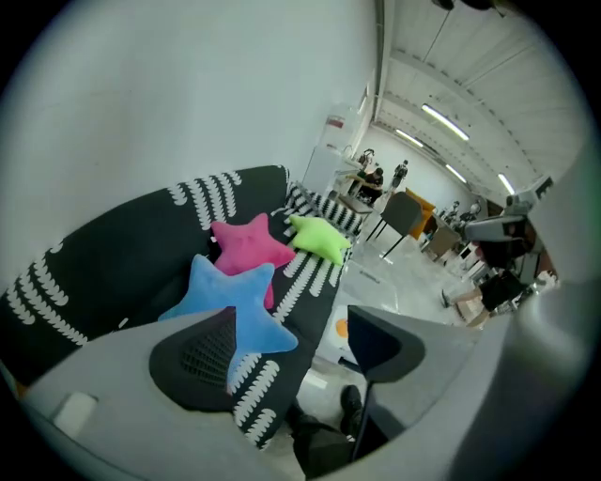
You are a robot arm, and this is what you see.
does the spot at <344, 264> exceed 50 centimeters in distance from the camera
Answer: yes
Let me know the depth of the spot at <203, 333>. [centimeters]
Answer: approximately 5.0 centimeters
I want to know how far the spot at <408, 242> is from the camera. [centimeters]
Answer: approximately 248.1 centimeters
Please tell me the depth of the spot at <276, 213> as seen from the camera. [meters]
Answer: approximately 0.928 meters
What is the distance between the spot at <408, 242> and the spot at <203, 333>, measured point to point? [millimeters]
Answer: approximately 3331 millimeters
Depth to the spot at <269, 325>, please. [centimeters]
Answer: approximately 30.6 centimeters
